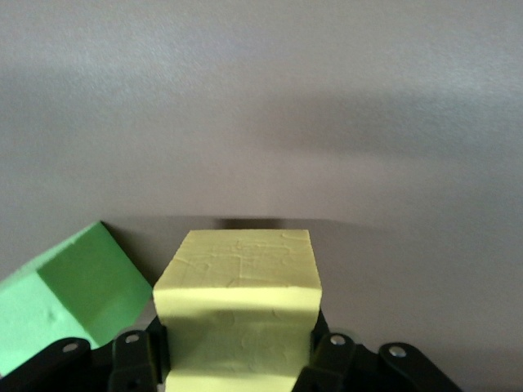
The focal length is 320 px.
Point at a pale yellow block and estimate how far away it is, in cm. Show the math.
Pixel: (239, 291)
Endpoints: (157, 310), (318, 310)
Size in pixels = 318 - 157 = 161 px
Real size ~ 6.0 cm
Depth = focal length * real size / size in pixels = 320 * 6.0 / 161 = 11.9 cm
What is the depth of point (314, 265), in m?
0.129
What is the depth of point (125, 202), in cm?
19.6
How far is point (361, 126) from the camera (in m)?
0.177
